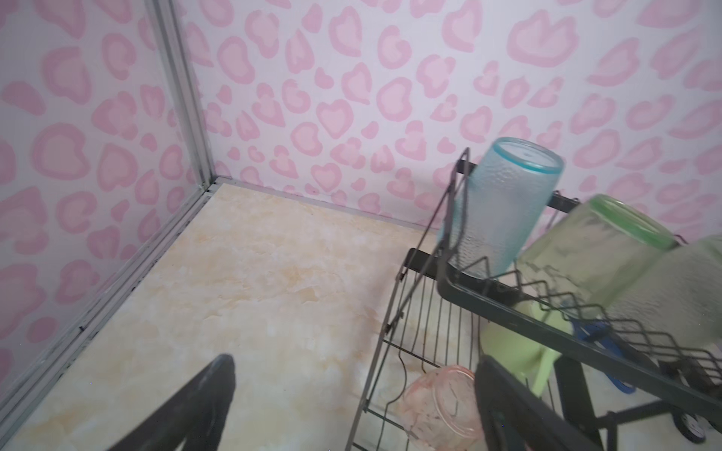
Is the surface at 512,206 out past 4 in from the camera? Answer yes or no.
yes
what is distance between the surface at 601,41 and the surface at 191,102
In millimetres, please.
approximately 706 mm
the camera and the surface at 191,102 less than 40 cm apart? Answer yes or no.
no
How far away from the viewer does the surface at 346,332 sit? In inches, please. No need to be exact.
approximately 16 in
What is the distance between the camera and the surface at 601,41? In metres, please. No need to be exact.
approximately 0.38 m
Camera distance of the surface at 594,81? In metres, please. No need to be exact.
approximately 0.41 m
